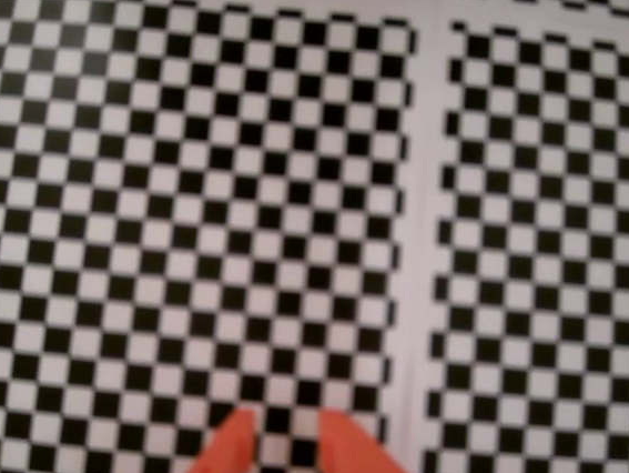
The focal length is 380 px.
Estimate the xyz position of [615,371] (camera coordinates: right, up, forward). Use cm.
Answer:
(6.8, -3.1, 8.9)

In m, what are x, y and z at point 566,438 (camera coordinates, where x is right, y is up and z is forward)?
(0.056, -0.045, 0.088)

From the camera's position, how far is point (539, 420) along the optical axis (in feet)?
0.287

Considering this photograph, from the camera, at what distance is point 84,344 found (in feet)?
0.269

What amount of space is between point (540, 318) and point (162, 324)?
84mm

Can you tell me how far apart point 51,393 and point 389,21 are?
11.2 cm

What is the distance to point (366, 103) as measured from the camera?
3.51 inches

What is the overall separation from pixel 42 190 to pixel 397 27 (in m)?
0.088

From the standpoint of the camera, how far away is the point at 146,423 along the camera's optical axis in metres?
0.082

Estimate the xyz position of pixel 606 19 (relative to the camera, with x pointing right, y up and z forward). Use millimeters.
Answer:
(71, 53, 94)

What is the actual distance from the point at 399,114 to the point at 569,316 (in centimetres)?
6.0

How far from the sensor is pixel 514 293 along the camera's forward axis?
0.089m

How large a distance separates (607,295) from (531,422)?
0.110 feet

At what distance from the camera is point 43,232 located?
83mm

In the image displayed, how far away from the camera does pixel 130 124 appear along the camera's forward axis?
0.085m

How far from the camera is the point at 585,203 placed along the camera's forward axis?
9.1 cm

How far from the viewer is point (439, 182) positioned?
0.292 ft

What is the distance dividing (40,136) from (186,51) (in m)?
0.038
